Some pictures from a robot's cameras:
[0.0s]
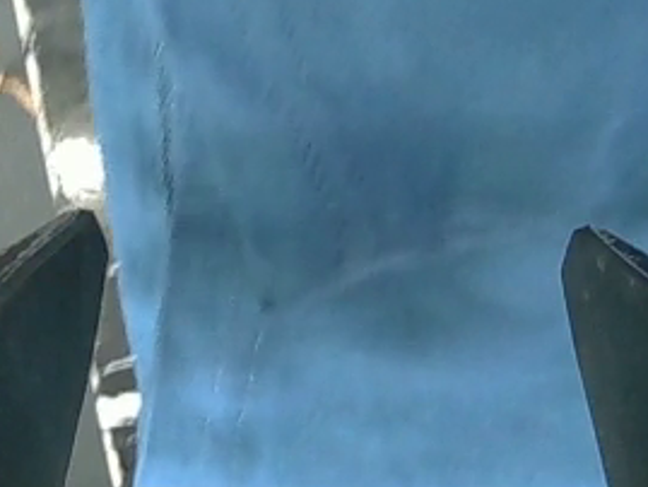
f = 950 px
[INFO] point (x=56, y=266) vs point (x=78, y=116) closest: point (x=56, y=266)
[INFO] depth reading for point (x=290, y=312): 17.6 centimeters
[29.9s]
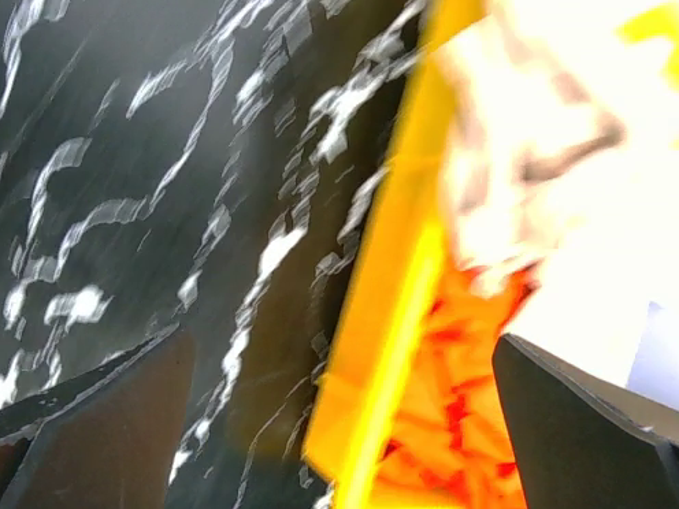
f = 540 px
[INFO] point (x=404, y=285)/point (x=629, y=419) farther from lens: point (x=404, y=285)
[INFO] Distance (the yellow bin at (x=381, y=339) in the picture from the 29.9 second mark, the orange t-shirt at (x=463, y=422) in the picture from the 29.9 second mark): 8.4 centimeters
